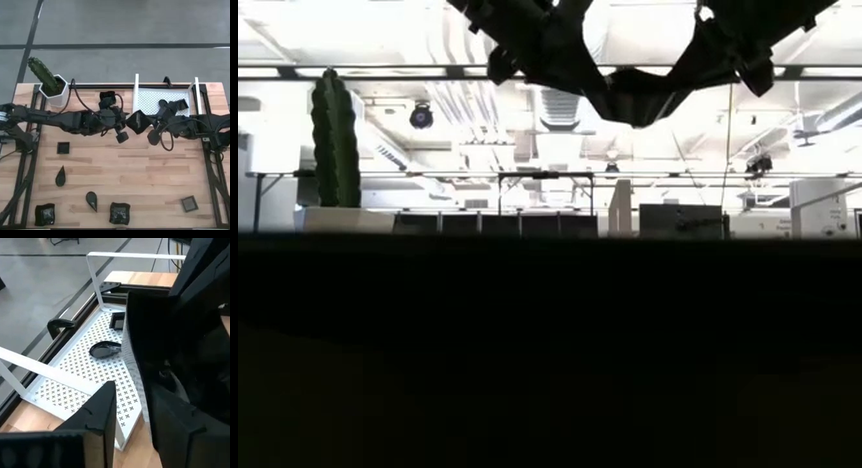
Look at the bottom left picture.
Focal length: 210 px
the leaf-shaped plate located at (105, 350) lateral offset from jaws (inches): 1.3 left
